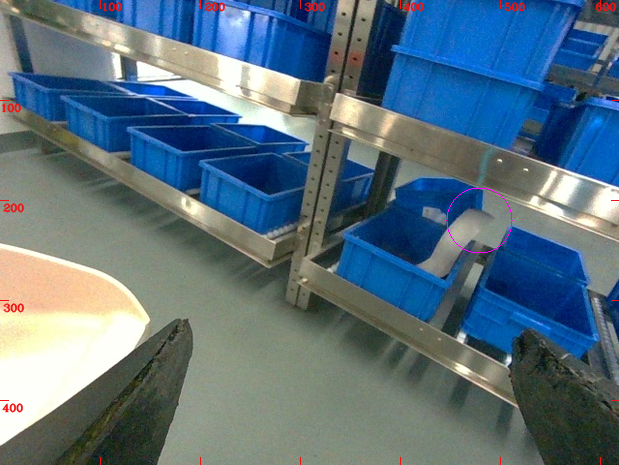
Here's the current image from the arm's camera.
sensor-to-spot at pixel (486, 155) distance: 90 cm
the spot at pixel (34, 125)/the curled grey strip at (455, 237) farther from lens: the spot at pixel (34, 125)
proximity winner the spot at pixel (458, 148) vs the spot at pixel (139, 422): the spot at pixel (139, 422)
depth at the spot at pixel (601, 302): 171 cm
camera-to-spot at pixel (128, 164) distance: 176 cm
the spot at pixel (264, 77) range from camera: 116 cm
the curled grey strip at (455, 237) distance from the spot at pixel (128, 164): 147 cm
